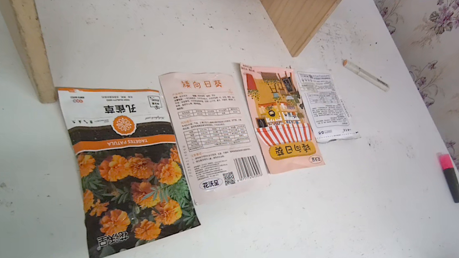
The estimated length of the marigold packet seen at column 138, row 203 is 174 mm.
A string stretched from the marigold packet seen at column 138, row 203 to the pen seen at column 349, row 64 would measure 494 mm.
